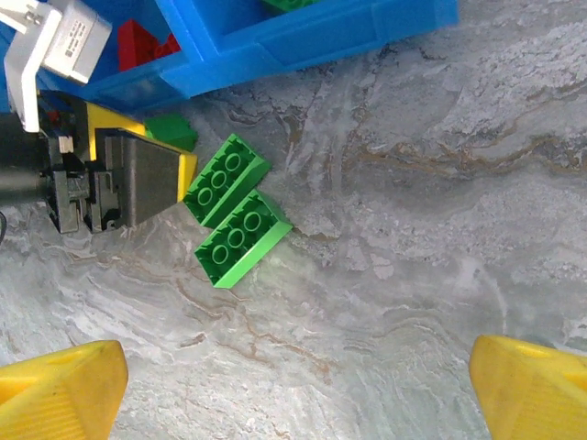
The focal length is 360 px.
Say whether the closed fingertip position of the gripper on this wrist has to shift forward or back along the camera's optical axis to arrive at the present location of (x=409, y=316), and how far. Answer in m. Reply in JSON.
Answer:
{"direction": "forward", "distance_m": 0.107}

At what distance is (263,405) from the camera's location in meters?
0.228

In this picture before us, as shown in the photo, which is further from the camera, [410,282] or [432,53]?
[432,53]

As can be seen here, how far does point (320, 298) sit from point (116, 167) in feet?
0.483

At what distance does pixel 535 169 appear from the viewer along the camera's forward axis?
0.613 feet

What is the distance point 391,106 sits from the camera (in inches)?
9.08

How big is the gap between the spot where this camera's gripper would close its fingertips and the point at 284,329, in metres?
0.143

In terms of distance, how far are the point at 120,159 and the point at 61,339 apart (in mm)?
217

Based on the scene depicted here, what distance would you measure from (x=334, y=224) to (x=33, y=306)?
32.6cm

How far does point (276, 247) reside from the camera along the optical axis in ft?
0.810

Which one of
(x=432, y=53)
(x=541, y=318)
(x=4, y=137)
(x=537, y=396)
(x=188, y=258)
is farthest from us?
(x=188, y=258)

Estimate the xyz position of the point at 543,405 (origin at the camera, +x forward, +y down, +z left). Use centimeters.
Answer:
(6.8, 3.6, -4.8)

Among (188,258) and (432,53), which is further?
(188,258)

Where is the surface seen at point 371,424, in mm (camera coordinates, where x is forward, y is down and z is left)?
(197, 113, -43)

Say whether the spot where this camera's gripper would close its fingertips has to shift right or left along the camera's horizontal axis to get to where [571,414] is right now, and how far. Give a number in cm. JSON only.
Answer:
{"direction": "right", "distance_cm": 4.7}

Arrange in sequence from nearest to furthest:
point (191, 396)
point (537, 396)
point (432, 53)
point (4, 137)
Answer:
1. point (537, 396)
2. point (4, 137)
3. point (432, 53)
4. point (191, 396)

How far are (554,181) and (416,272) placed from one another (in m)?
0.084

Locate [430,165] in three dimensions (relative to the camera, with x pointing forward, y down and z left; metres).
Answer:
(0.212, -0.033, -0.080)

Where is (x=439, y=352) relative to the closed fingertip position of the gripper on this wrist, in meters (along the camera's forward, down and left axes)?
(0.096, 0.035, -0.076)

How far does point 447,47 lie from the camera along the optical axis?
222mm

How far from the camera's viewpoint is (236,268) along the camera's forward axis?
9.18 inches

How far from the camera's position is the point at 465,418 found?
0.585ft

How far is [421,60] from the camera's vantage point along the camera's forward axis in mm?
227

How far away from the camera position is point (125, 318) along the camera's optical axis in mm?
297

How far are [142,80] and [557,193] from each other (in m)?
0.271

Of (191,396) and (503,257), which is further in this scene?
(191,396)

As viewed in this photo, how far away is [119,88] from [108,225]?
4.50 inches
